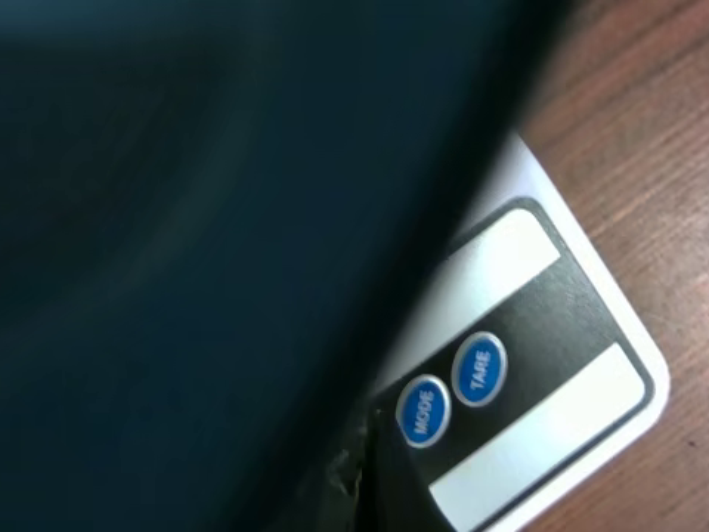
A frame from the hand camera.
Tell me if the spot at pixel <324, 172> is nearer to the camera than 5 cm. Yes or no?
No.
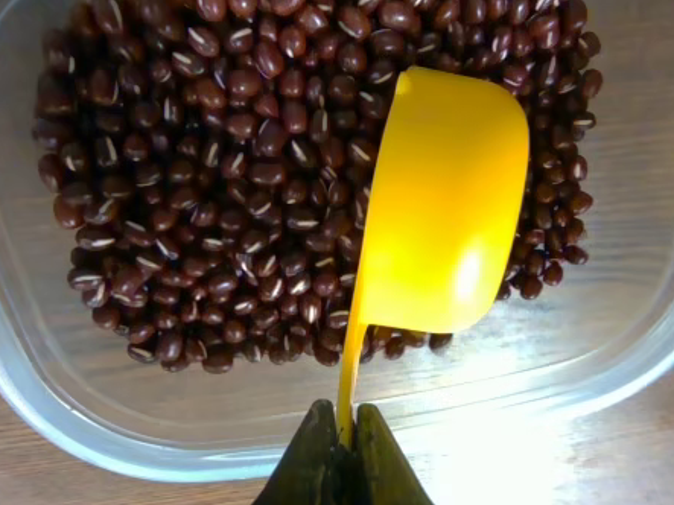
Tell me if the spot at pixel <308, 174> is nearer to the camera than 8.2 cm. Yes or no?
No.
